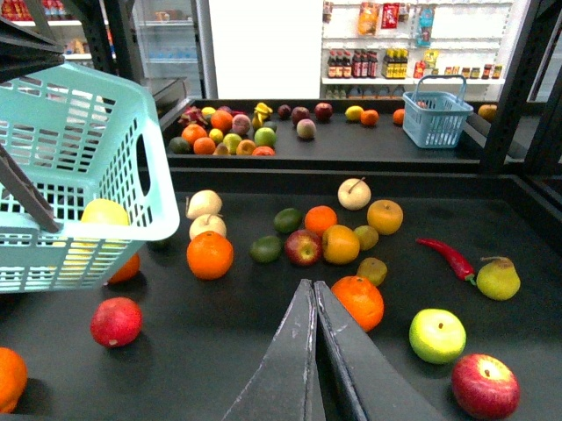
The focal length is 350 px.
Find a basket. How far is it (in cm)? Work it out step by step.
Pixel: (75, 122)
Opposite edges: (89, 68), (89, 288)
Apparent size = 288 − 68 = 220 px
True size ≈ 29.8 cm
Distance = focal length × true size / apparent size = 350 × 29.8 / 220 = 47.4 cm
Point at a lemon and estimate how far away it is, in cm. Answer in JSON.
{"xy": [354, 111], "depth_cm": 160.8}
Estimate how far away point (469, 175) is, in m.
0.98
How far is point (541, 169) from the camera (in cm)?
102.2
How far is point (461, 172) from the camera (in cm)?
107.0
